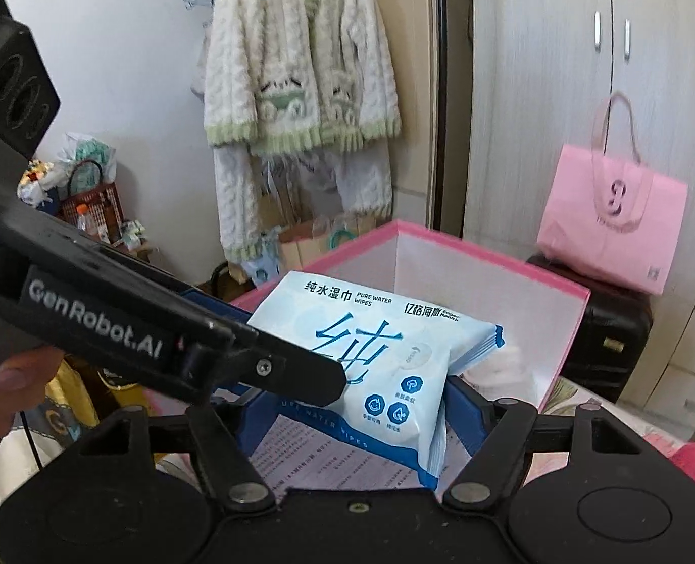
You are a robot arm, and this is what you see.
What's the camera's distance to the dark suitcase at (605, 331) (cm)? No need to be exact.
It's roughly 64cm from the lens.

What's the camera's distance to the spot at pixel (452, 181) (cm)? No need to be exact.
It's roughly 117cm from the lens.

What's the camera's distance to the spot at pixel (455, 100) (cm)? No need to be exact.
It's roughly 104cm from the lens.

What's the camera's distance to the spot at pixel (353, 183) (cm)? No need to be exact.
It's roughly 120cm from the lens.

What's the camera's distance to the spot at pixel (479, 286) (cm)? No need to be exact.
It's roughly 34cm from the lens.

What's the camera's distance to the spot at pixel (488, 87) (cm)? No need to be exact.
It's roughly 80cm from the lens.

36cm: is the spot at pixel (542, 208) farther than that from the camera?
yep

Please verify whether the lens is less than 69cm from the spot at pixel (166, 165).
nope

